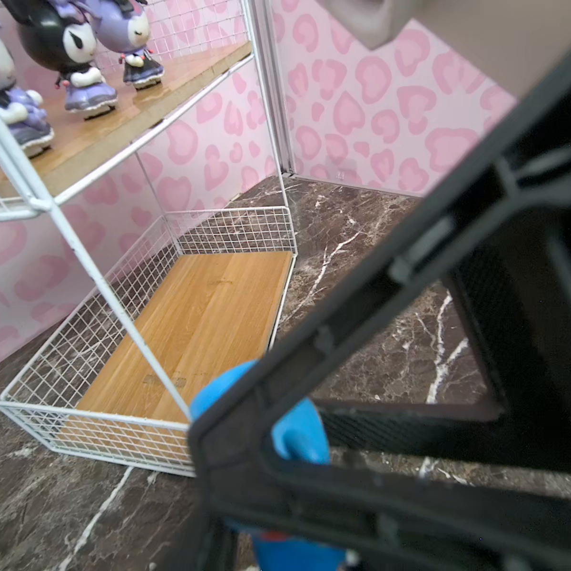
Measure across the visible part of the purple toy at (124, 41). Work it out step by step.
Physical size ≈ 2.9 cm
Edges: (106, 47), (150, 33)
Apparent size = √((150 − 106)² + (47 − 33)²) = 46 px
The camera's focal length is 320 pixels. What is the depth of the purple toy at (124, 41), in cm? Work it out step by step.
Distance from the camera = focal length × physical size ÷ apparent size = 320 × 2.9 ÷ 46 = 20.2 cm
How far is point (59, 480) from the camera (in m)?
0.30
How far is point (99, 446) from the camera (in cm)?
30.4
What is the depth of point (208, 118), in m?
0.62
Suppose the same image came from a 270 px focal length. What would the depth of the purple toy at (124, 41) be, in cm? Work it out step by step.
Distance from the camera = focal length × physical size ÷ apparent size = 270 × 2.9 ÷ 46 = 17.0 cm
